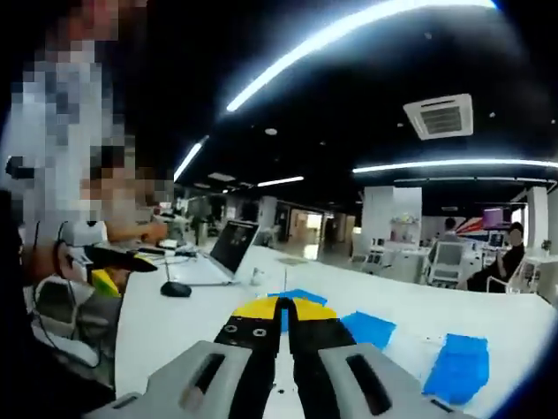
**Pixel (372, 148): less than 700 centimetres from camera?
(A) No
(B) Yes**
(B)

**Find the distance between the black mouse @ (176, 289) and the camera.
(A) 70 centimetres
(B) 109 centimetres
(C) 45 centimetres
(D) 29 centimetres**
(C)

**Report the depth value at pixel (389, 147).
(A) 129 centimetres
(B) 88 centimetres
(C) 276 centimetres
(D) 189 centimetres**
(C)

